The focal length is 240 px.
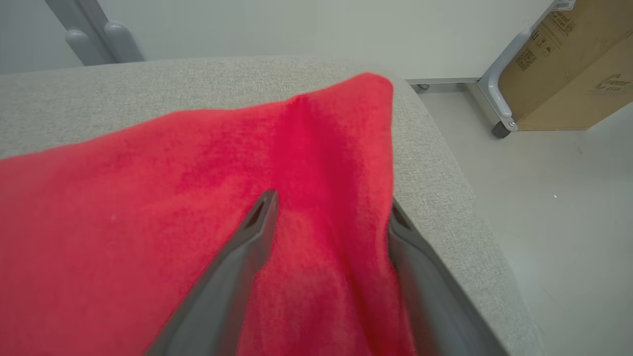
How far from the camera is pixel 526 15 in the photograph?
0.549 m

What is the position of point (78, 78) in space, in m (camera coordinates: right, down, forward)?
(-0.170, -0.070, 0.165)

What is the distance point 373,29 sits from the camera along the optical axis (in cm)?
52.5

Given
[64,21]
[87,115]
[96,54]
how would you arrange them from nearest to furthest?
[87,115] < [64,21] < [96,54]

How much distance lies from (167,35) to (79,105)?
389 millimetres

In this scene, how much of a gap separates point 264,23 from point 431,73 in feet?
1.501

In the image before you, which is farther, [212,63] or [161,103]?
[212,63]

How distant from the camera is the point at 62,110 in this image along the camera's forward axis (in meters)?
0.149

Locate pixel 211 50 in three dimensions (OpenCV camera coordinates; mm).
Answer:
(-213, -257, 491)

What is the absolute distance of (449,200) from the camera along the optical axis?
179 millimetres

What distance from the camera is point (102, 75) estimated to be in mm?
171

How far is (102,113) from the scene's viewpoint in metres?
0.154

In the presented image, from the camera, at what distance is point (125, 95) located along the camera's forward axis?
165 mm

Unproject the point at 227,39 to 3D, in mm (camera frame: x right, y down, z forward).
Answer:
(-178, -274, 480)

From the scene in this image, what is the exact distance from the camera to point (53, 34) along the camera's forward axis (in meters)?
0.377

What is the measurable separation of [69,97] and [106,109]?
2.8cm

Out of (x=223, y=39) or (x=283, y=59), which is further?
(x=223, y=39)

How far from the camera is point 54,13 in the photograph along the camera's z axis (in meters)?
0.349

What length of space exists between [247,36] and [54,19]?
0.308 meters

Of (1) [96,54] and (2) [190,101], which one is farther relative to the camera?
(1) [96,54]

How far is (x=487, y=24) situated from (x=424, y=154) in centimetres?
59.8

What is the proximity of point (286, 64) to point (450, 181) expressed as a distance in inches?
6.66

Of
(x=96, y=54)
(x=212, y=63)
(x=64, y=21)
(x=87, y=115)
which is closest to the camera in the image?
(x=87, y=115)
